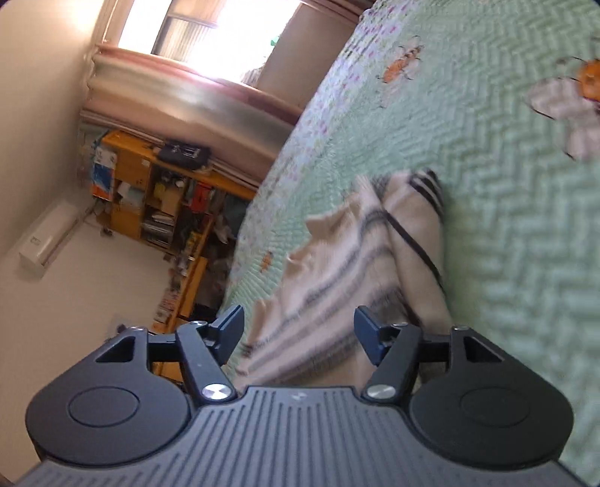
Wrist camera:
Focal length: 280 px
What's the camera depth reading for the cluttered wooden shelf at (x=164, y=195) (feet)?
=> 7.4 feet
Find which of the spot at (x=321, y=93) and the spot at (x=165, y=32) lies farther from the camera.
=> The spot at (x=165, y=32)
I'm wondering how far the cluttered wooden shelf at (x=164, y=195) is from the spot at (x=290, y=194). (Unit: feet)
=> 6.4 feet
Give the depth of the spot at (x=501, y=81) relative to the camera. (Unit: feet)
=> 0.5 feet
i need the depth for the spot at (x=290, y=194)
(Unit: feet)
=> 2.4 feet
